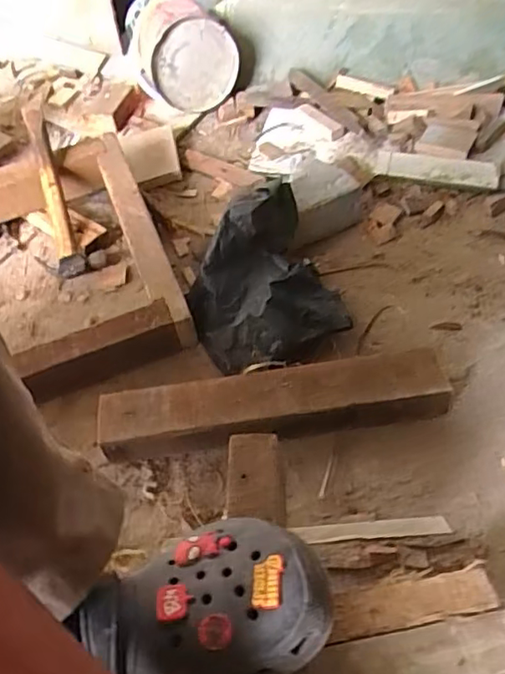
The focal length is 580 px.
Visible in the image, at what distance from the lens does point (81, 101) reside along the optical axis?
112.9 centimetres

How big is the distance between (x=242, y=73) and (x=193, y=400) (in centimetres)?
76.7

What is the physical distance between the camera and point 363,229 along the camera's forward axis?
2.720ft

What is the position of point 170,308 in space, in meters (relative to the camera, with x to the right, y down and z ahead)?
(-0.098, -0.033, 0.699)

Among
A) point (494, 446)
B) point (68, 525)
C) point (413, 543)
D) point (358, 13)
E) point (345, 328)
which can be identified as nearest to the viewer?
point (68, 525)

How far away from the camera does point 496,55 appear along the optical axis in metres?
1.010

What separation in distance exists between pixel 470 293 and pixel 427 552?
344mm

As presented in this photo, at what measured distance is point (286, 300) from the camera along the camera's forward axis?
0.688 m

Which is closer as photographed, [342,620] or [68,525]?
[68,525]

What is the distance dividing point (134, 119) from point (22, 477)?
2.885 feet

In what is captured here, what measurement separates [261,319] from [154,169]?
42.5 cm

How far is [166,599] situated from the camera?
368 millimetres

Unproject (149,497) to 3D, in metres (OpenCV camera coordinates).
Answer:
(-0.108, 0.168, 0.602)

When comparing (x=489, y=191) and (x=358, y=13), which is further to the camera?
(x=358, y=13)

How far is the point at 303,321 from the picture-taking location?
0.685m

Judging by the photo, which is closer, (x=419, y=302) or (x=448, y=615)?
(x=448, y=615)

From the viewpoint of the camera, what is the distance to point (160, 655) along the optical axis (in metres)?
0.348

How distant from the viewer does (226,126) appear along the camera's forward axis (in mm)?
1038

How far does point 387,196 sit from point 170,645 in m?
0.700

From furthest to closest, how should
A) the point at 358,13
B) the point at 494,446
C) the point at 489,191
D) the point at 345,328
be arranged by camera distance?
1. the point at 358,13
2. the point at 489,191
3. the point at 345,328
4. the point at 494,446

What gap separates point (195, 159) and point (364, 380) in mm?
523

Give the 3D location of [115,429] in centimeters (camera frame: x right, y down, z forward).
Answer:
(-14.3, 9.6, 60.5)

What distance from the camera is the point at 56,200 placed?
0.819 m
